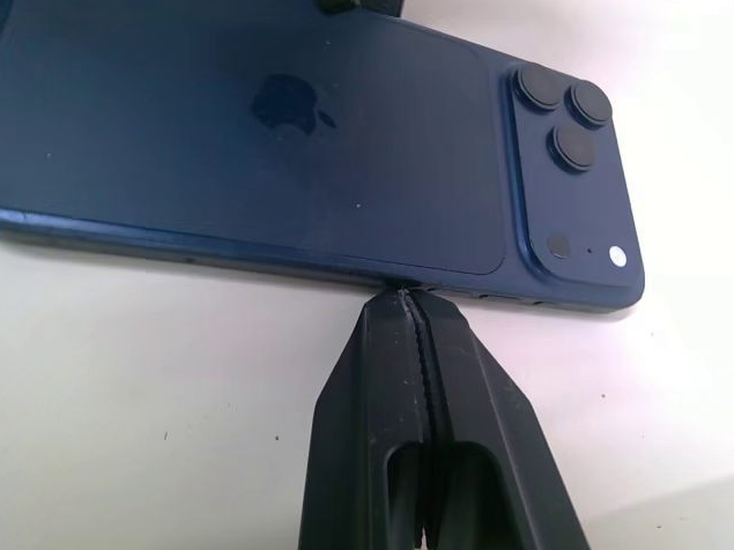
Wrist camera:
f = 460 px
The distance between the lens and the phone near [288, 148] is 9.7 cm.
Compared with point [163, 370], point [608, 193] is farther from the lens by 3.9 cm.
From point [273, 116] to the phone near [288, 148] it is 0.8 cm.
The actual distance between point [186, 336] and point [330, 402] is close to 4.0 cm.
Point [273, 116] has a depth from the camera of 9.8 cm.
